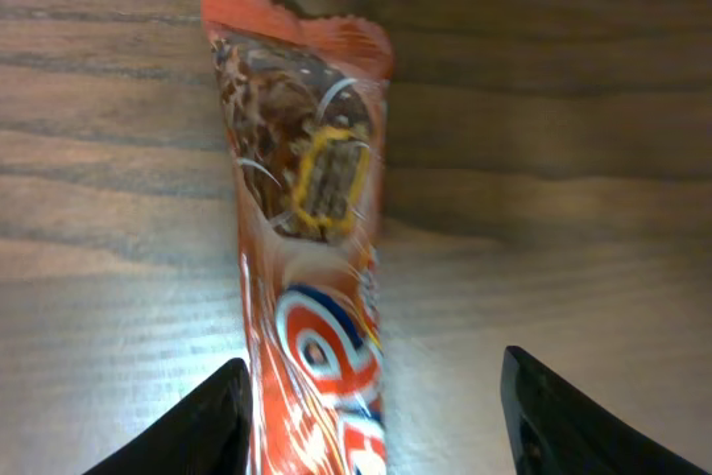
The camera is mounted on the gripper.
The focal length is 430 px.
### What's the distance from the claw tips to the packet at 303,67?
79mm

